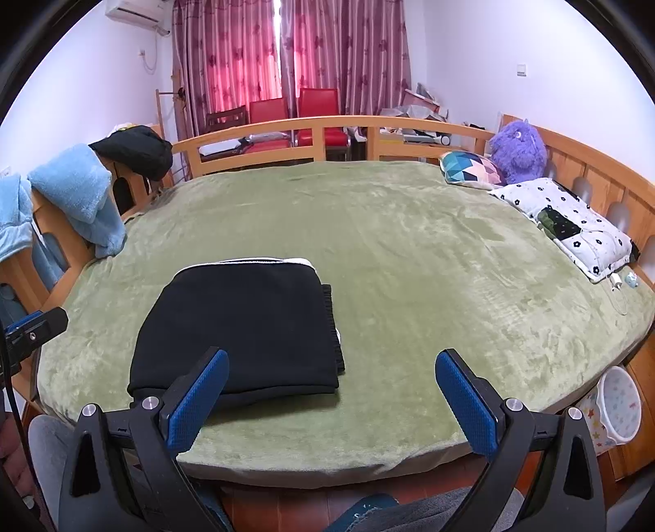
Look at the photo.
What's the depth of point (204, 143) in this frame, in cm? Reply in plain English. It's roughly 101.4 cm from the lens.
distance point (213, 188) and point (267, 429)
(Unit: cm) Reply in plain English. Close to 105.1 cm.
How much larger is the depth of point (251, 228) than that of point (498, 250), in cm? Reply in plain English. It's 12.4 cm farther away.
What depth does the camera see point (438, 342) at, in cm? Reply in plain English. That's 36.6 cm.
